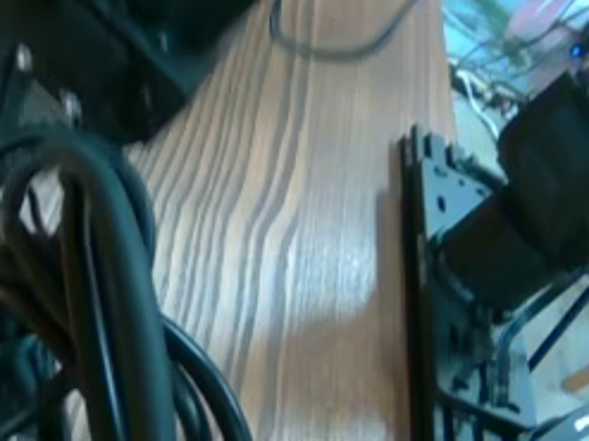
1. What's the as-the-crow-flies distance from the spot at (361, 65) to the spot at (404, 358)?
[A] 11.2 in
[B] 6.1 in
[A] 11.2 in
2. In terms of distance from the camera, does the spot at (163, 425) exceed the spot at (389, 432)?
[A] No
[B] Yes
[A] No
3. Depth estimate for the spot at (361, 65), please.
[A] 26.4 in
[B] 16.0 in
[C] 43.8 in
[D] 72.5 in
[A] 26.4 in
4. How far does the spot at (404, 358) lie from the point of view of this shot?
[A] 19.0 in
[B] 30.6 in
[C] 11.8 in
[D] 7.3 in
[A] 19.0 in
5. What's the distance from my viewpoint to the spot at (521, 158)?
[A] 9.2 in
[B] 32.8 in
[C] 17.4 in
[C] 17.4 in
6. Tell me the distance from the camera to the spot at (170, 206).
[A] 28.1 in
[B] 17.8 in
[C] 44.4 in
[B] 17.8 in
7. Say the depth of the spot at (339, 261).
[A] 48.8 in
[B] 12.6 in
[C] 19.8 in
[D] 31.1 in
[C] 19.8 in
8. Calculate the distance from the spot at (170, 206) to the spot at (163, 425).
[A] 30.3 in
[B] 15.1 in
[B] 15.1 in
